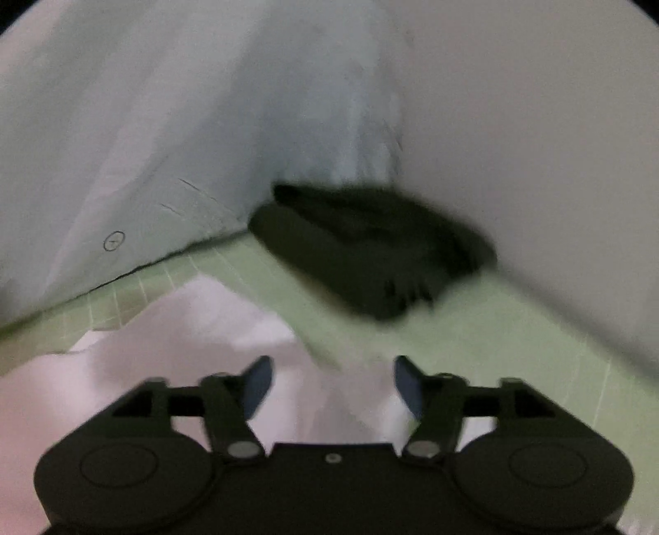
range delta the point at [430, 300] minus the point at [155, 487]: 25.7 centimetres
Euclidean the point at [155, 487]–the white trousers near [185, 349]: 25.1 centimetres
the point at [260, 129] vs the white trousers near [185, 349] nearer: the white trousers near [185, 349]
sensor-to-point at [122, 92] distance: 21.4 centimetres
